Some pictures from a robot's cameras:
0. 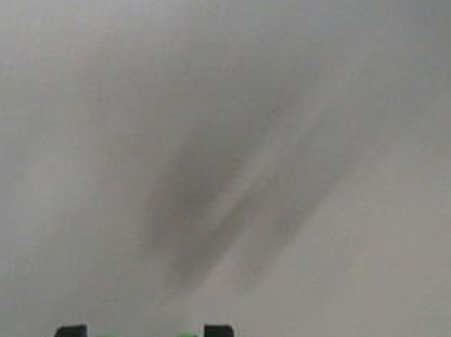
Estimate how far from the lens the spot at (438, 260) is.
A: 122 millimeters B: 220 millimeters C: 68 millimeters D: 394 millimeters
B

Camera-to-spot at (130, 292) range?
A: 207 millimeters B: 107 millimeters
A

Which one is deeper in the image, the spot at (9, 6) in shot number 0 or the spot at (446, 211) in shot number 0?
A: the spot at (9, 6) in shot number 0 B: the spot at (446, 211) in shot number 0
B

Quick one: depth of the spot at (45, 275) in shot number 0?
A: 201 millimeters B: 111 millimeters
A

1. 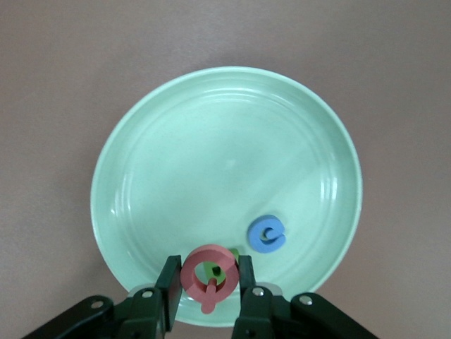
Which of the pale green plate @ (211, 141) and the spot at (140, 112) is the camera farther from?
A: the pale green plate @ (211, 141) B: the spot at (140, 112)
A

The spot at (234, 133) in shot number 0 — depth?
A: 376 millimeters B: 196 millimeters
B

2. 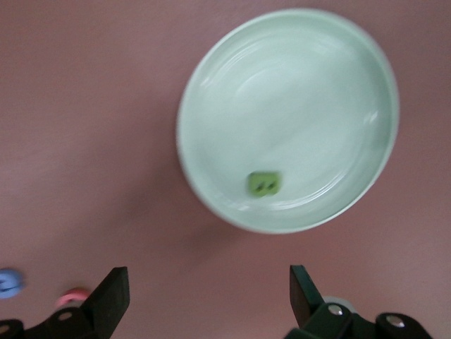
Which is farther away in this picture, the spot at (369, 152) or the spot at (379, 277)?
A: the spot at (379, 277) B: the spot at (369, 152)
A

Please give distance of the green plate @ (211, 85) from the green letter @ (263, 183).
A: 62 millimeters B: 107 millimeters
B

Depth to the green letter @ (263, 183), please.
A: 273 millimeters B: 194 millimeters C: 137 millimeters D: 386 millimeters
A

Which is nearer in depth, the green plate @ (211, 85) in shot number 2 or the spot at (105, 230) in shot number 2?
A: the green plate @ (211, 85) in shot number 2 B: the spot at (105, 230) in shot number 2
A

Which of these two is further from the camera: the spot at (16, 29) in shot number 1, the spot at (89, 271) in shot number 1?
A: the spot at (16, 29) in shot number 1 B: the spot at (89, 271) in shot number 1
B

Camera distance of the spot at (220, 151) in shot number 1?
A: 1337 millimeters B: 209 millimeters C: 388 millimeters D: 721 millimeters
B

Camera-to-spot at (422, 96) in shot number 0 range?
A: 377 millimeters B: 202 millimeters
B

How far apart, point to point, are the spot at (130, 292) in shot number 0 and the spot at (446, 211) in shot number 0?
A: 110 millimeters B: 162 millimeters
A

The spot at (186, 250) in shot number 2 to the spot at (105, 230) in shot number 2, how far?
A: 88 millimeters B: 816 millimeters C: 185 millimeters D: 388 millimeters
A

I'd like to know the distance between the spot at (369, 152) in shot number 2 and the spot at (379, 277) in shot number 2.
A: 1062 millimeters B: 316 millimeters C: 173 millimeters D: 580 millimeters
C

